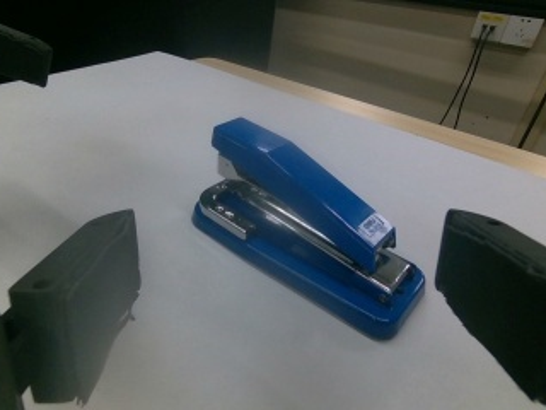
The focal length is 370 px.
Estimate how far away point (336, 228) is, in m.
0.175
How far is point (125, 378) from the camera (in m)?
0.149
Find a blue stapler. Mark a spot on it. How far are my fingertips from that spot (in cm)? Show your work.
Where the fingertips would meet: pixel (283, 226), depth ≈ 11.2 cm
Blue stapler: pixel (280, 212), depth ≈ 20.1 cm
Forward = object depth − fingertip depth = 20.1 − 11.2 = 8.9 cm
Right of the fingertips ≈ 0.6 cm
Down from the fingertips ≈ -0.2 cm
Total distance = √(forward² + right² + down²) = √(8.9² + 0.6² + (-0.2)²) = 8.9 cm
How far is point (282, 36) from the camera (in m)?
1.550
